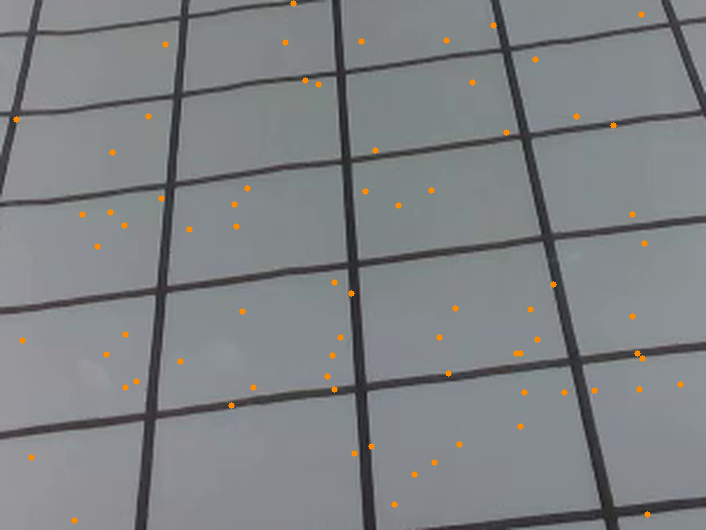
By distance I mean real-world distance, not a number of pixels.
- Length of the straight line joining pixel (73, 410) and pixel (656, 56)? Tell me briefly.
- The distance from pixel (73, 410) to pixel (656, 56) is 19.2 centimetres.
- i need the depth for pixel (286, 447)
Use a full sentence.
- The distance between the camera and pixel (286, 447) comes out to 31.9 centimetres.
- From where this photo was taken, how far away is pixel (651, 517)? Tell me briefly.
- The range from the camera to pixel (651, 517) is 29.3 centimetres.
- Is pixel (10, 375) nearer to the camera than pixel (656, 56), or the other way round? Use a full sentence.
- Out of pixel (656, 56) and pixel (10, 375), closest to the camera is pixel (10, 375).
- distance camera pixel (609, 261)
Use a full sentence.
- From the look of it, pixel (609, 261) is 34.7 centimetres from the camera.
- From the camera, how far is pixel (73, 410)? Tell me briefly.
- The depth of pixel (73, 410) is 33.6 centimetres.
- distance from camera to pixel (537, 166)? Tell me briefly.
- Pixel (537, 166) sits 37.7 centimetres from the camera.
